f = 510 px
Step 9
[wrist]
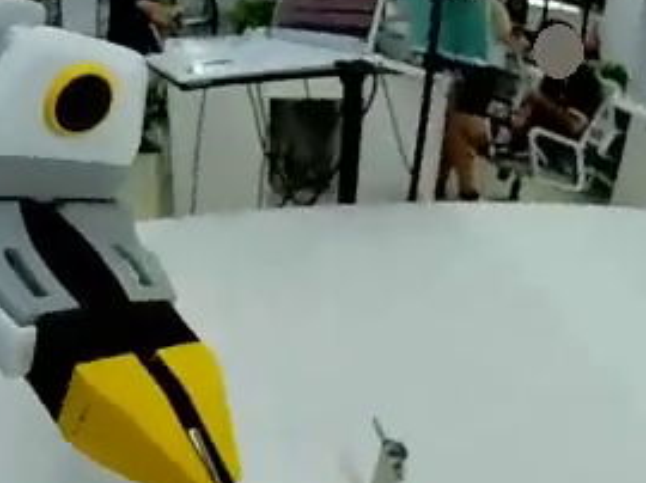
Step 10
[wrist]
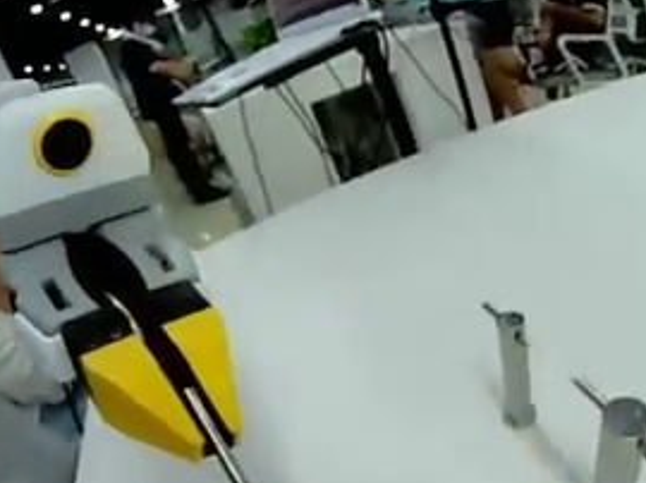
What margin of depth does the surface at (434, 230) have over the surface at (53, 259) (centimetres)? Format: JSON {"answer_cm": 25.3}
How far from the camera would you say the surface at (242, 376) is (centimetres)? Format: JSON {"answer_cm": 34.0}
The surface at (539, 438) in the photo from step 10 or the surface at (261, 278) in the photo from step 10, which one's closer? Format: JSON {"answer": "surface at (539, 438) in the photo from step 10"}
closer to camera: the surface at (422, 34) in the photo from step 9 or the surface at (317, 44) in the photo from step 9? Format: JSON {"answer": "surface at (317, 44) in the photo from step 9"}
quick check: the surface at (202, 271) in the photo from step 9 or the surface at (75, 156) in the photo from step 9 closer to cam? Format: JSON {"answer": "surface at (75, 156) in the photo from step 9"}
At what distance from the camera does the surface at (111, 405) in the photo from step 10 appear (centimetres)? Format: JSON {"answer_cm": 13.5}
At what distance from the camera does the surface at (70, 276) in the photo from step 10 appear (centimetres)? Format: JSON {"answer_cm": 17.7}
